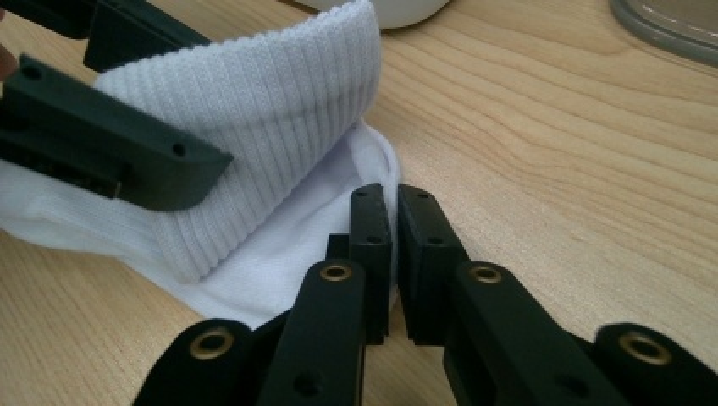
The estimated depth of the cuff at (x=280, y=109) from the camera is 8 cm.
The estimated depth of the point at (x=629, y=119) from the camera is 13 cm.
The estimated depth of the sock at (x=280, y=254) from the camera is 10 cm.
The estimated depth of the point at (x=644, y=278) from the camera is 10 cm.
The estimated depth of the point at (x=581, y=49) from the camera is 15 cm.
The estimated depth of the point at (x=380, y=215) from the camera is 9 cm.
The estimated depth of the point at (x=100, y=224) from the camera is 10 cm.
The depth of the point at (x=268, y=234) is 11 cm.
